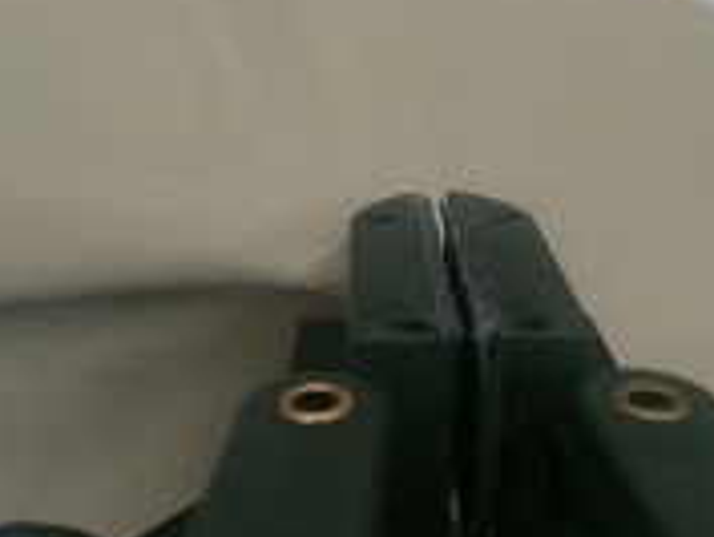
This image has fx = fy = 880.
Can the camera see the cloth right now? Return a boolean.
True

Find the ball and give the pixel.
No ball in view

